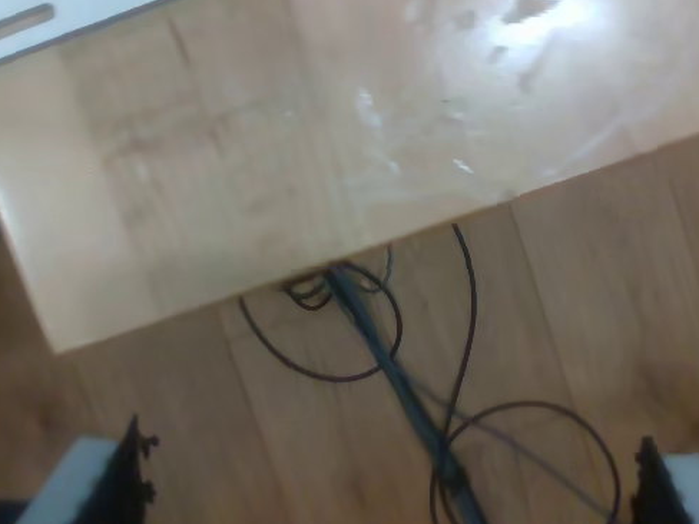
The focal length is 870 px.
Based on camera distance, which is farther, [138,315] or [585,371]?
[585,371]

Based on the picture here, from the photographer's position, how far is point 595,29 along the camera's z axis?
1.037ft

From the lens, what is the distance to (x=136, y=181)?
33.5 centimetres

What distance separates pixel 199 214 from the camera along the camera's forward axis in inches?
13.22

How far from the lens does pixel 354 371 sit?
0.801 meters

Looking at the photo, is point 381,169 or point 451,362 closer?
point 381,169

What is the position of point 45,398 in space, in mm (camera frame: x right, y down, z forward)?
(-268, 121, 794)

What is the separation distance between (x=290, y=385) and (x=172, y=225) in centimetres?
47.7

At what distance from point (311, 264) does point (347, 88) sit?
2.69 inches

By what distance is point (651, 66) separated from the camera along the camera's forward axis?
1.024ft

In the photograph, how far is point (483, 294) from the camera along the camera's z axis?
0.799m

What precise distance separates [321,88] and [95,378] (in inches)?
21.23

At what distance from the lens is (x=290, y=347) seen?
0.798 m

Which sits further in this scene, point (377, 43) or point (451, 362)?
point (451, 362)

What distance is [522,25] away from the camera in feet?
1.052

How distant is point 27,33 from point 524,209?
0.534m

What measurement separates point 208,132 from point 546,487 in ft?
2.018

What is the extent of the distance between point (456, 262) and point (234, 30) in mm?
494

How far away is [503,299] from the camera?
2.625 feet

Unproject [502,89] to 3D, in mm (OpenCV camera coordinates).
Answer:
(57, -65, 325)

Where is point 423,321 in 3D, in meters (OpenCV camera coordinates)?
(0.068, 0.055, 0.801)
